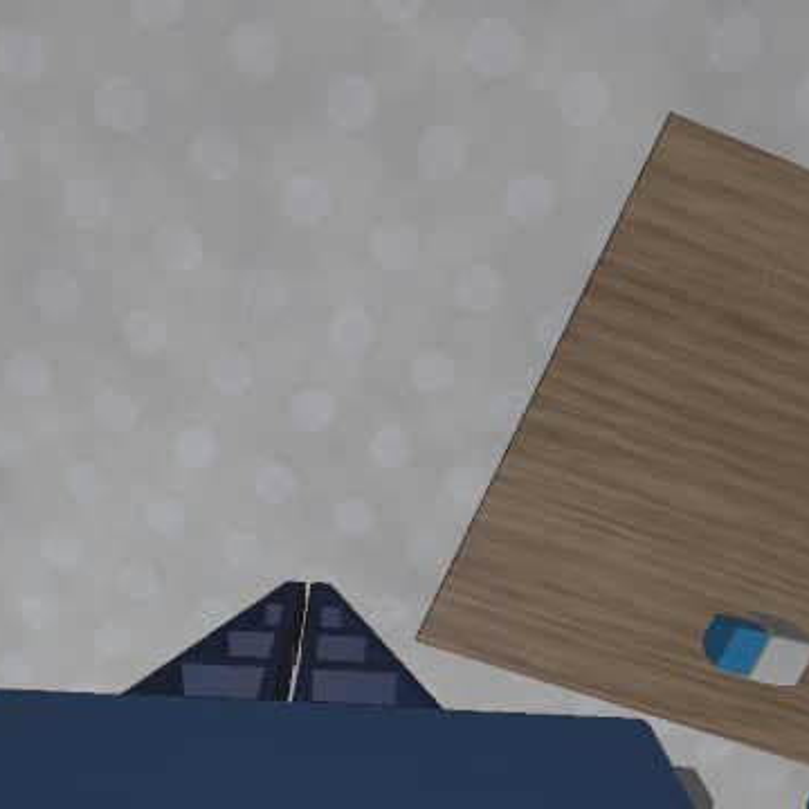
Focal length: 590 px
axial distance tip to the point at 86,30 (centimeters) = 13.1
axial distance tip to the plug (centimeters) = 11.7
axial distance tip to the point at 713,524 (centimeters) = 13.4
axial distance tip to the point at 785,713 (centimeters) = 13.4
gripper line to the point at 86,30, vertical (wrist cam) (centimeters; count up as positive) = +14.0
